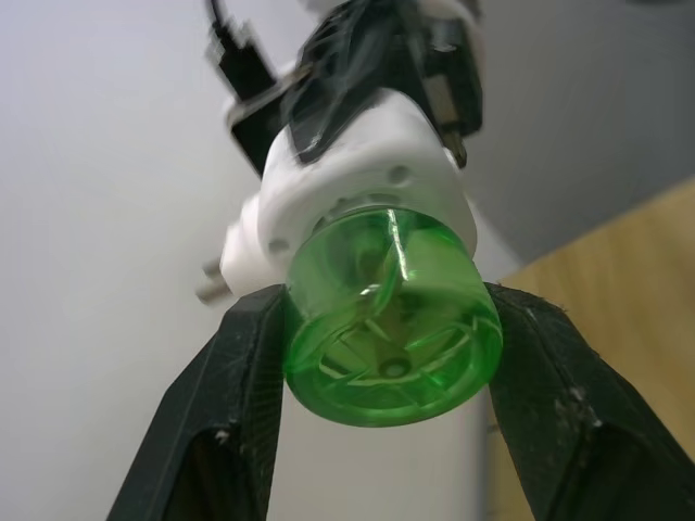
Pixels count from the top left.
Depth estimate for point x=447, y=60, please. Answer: Estimated at 143 millimeters.
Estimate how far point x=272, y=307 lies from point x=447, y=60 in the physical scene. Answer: ~108 millimeters
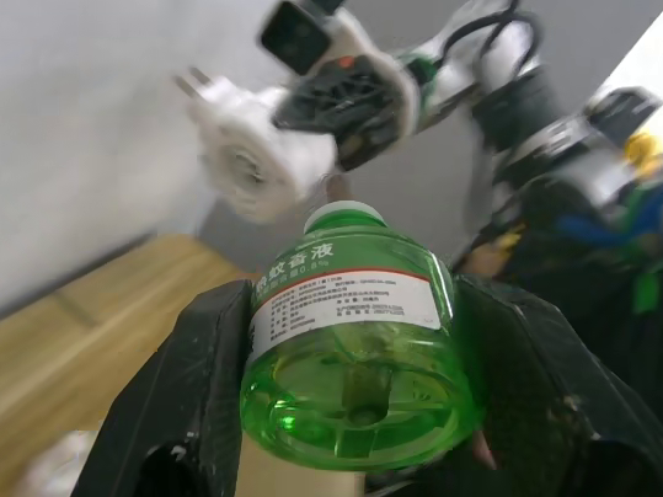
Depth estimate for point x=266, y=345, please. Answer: Estimated at 78 millimeters.
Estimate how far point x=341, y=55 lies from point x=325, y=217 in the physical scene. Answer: ~171 millimeters
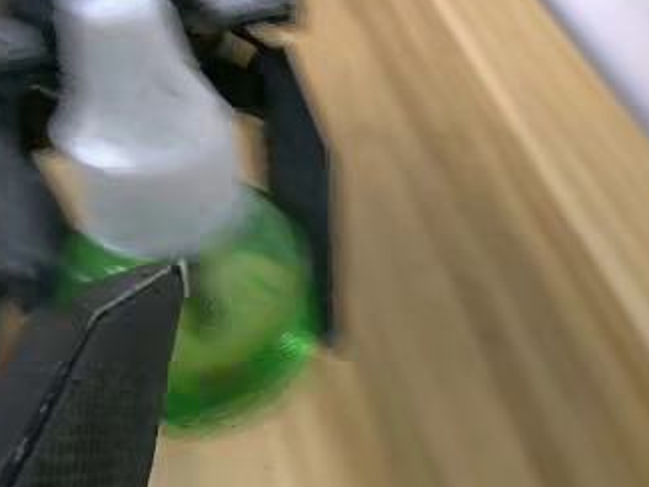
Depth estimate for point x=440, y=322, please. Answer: Estimated at 285 millimeters.
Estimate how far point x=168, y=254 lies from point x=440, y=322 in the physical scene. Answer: ~170 millimeters
